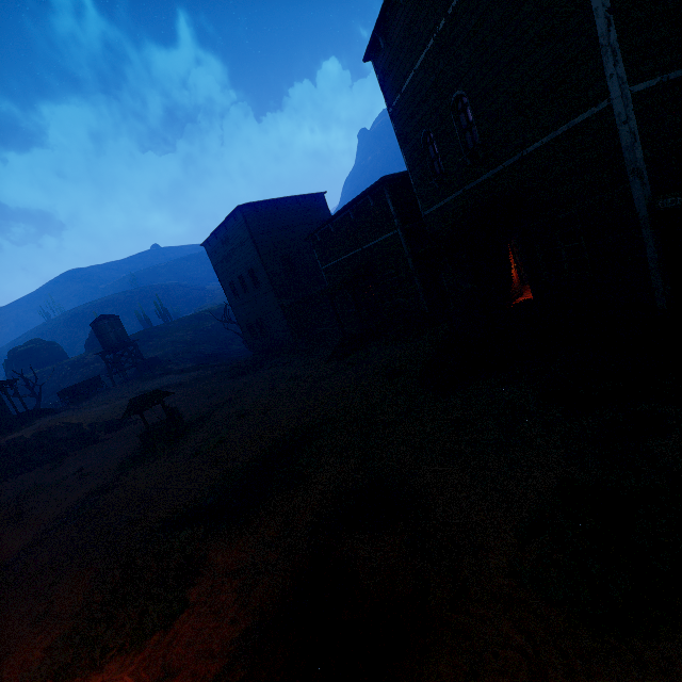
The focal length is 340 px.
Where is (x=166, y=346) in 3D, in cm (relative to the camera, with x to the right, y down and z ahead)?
(-2326, 78, 4553)

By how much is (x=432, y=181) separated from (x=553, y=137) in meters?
4.90

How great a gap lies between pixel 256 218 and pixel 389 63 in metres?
14.9

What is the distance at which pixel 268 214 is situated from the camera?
25125mm

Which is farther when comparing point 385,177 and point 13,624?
point 385,177

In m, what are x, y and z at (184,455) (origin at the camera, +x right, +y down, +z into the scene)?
(-5.64, 4.14, 12.32)

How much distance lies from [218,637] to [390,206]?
15.1 metres

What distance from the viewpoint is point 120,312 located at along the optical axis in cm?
7456

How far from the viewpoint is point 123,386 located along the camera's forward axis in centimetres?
3178

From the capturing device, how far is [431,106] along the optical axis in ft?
35.0

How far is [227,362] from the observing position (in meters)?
34.9

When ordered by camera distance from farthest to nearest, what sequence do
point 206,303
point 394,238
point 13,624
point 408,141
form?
point 206,303 > point 394,238 > point 408,141 > point 13,624

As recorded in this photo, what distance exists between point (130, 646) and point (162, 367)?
33.7 m

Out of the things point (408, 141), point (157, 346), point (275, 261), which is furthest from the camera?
point (157, 346)

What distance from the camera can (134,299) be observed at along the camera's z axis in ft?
253

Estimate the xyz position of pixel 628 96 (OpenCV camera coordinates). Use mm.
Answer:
(4968, -4230, 5898)

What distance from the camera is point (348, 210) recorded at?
17.5 metres

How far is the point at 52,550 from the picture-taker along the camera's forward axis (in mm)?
9227

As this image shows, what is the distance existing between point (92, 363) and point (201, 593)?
48615 mm

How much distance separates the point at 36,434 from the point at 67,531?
14935 millimetres

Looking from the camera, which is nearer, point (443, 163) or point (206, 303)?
point (443, 163)

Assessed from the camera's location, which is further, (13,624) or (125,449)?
(125,449)

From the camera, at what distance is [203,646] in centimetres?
464
